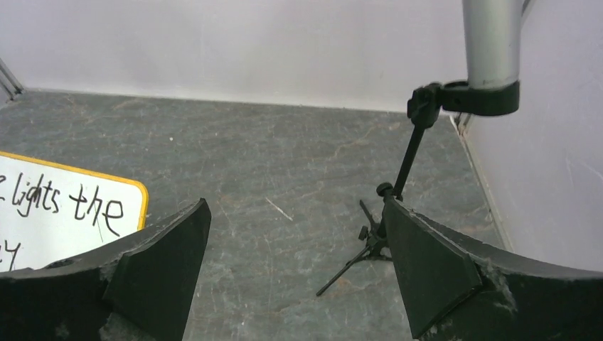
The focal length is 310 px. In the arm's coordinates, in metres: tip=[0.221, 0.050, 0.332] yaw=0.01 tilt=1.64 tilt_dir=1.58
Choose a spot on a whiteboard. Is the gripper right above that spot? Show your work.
Whiteboard: pixel (57, 213)
Spot straight below the gripper: below the image
Gap right in the image ~ -0.314 m
Gap up in the image ~ 0.139 m
Image right, in the arm's axes = (cos(yaw), sin(yaw)) = (cos(0.01), sin(0.01)) = (1.000, 0.010)
Image up, in the arm's axes = (-sin(yaw), cos(yaw)) = (-0.010, 1.000)
Move = gap right * image right + gap up * image up = -0.314 * (1.000, 0.010) + 0.139 * (-0.010, 1.000) = (-0.315, 0.136) m
Target = tip + move = (0.221, 0.050) + (-0.315, 0.136) = (-0.094, 0.186) m
Length of the move = sqrt((-0.315)**2 + 0.136**2) = 0.343 m
Lined up (within 0.02 m)? 0.343 >= 0.02, so no
